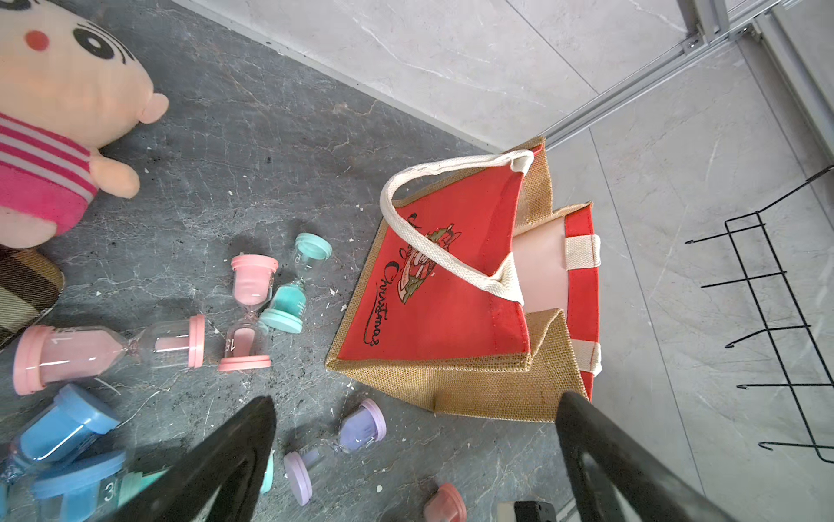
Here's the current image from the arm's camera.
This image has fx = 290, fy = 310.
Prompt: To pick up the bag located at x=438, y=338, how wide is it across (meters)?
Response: 0.288

